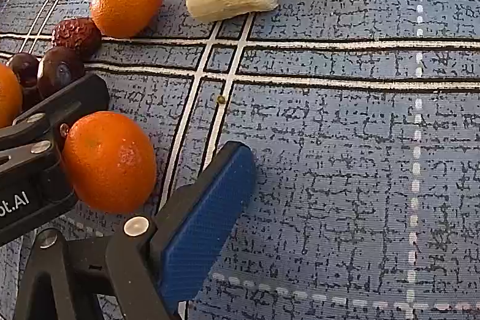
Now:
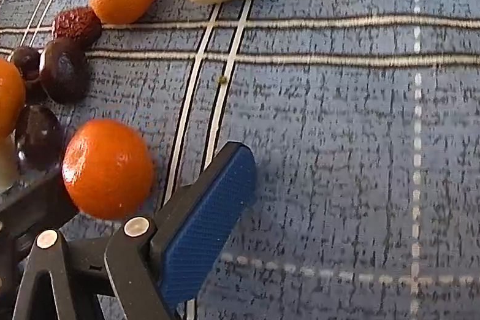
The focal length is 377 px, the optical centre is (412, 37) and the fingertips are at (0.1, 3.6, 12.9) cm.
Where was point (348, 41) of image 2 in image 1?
[349, 63]
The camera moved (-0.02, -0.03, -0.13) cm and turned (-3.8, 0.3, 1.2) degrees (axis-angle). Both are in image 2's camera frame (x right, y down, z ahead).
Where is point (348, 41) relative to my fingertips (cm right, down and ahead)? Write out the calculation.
Same point in image 1: (349, 63)
Lens distortion: small
Corrected for the turn = (349, 63) rotated by (3.8, -0.3, -1.2) degrees = (347, 39)
Parallax in y = 39 - 41 = -2 px, too small to triangulate
Depth ≈ 13.7 cm
Right of the camera = (x - centre x) · depth / focal length = (348 - 412) · 13.7 / 377 = -2.3 cm
Down from the camera = (y - centre y) · depth / focal length = (41 - 37) · 13.7 / 377 = 0.1 cm
From the fingertips = (right, down, depth) - fingertips = (-2.3, 0.1, 13.7) - (0.1, 3.6, 12.9) = (-2.4, -3.5, 0.8) cm
If I closed now, would that point be between the fingertips? no
